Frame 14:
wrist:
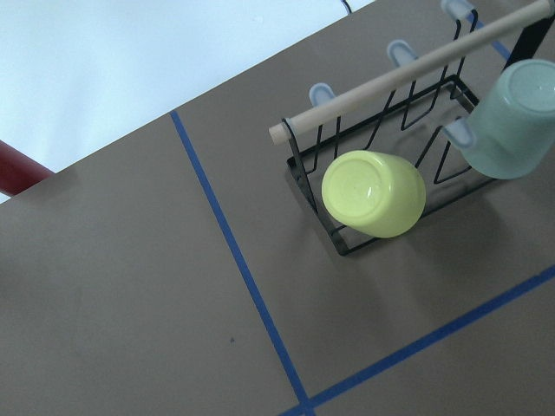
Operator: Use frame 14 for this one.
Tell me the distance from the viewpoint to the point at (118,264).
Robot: 49.3 cm.
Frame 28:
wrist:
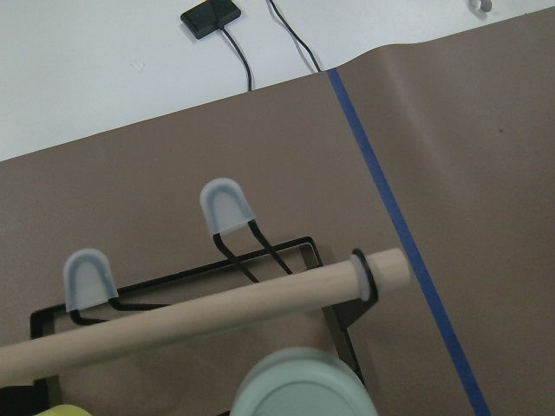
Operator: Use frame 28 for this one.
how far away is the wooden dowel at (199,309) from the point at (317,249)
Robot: 19.6 cm.
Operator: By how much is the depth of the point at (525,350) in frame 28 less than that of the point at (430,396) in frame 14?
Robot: 9.7 cm.
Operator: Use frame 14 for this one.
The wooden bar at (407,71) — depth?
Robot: 30.6 cm.
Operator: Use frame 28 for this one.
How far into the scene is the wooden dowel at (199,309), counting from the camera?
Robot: 13.9 cm.
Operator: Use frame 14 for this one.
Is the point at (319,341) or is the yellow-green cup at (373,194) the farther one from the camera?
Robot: The point at (319,341).
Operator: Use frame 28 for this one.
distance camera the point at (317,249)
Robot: 32.6 cm.
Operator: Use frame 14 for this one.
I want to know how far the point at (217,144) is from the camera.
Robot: 52.7 cm.
